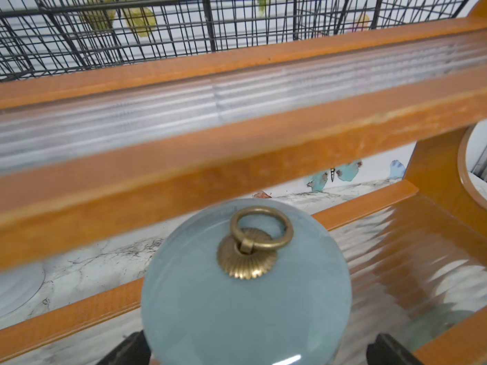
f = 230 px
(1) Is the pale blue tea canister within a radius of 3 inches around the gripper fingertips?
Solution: Yes
